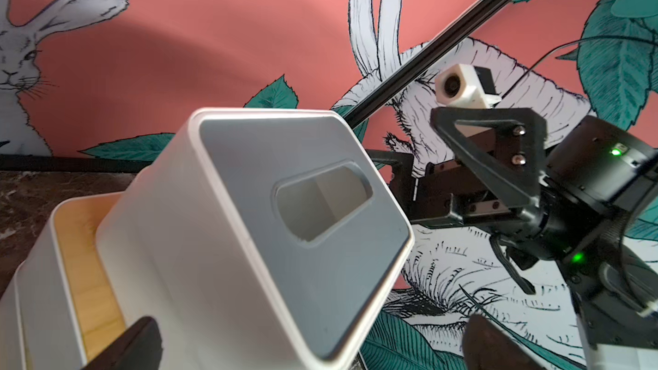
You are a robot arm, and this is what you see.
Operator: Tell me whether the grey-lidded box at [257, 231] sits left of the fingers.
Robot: Yes.
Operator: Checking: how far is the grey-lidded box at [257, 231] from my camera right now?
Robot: Looks like 13.3 centimeters.
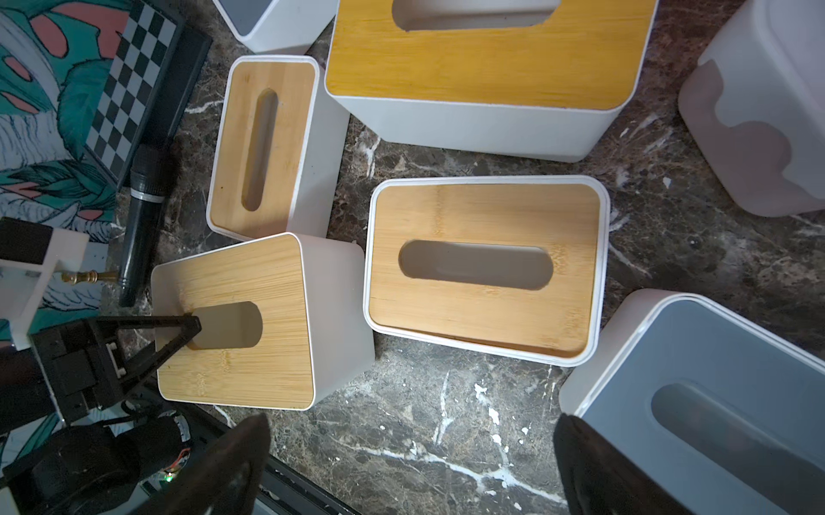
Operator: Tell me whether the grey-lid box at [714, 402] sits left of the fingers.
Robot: No.
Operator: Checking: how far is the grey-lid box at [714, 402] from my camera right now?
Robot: Looks like 17.3 centimeters.
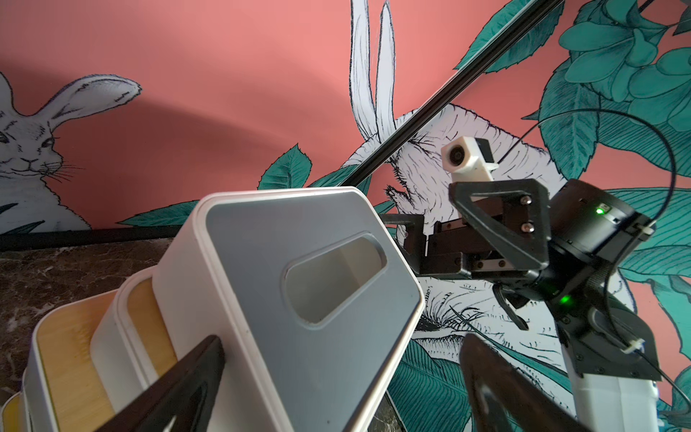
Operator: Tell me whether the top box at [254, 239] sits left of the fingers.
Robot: Yes.
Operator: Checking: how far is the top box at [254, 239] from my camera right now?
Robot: Looks like 11.6 centimeters.
